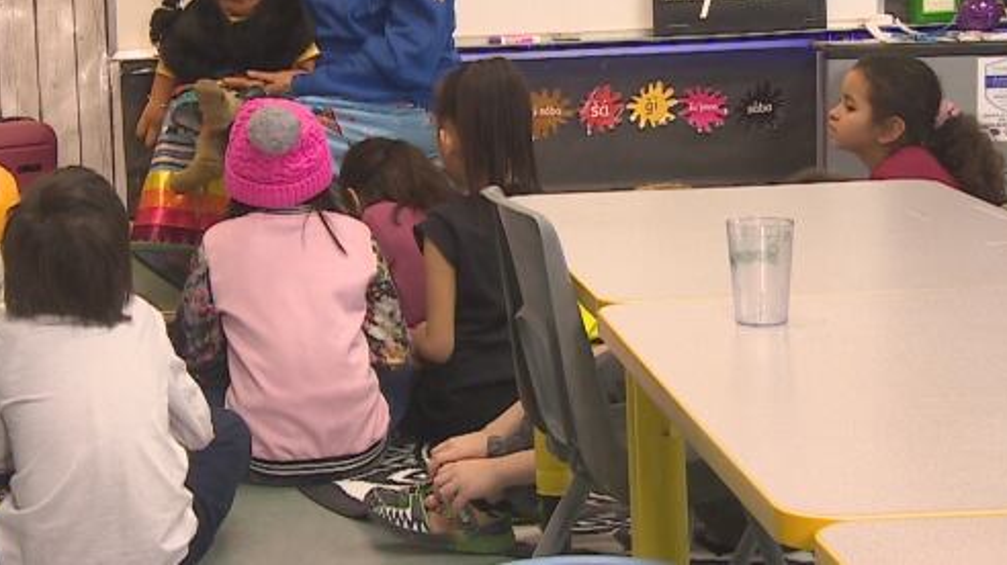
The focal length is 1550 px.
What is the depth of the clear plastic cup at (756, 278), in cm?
158.8
